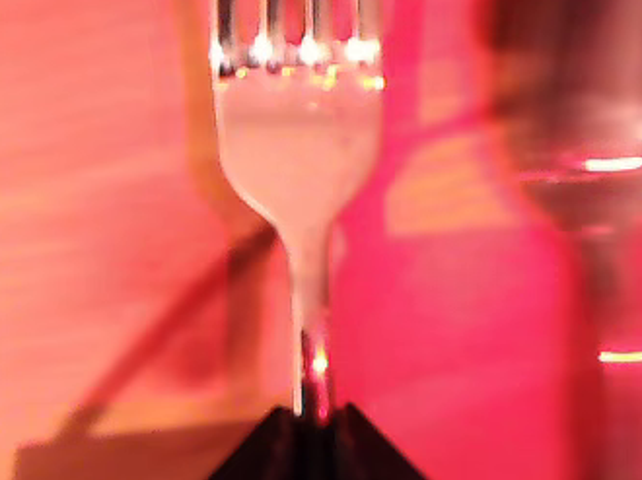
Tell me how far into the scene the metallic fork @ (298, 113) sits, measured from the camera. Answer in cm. I'd estimate 13.6cm.
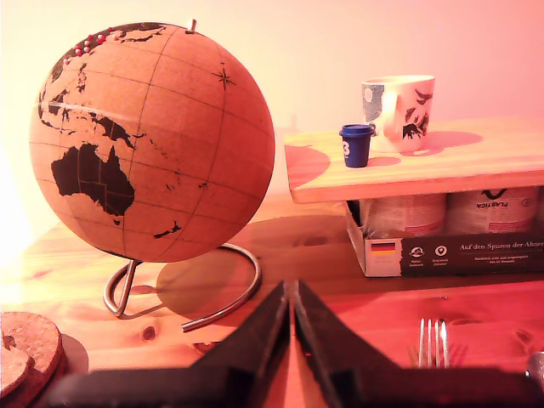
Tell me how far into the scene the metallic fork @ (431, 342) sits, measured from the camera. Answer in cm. I'd estimate 37.6cm.
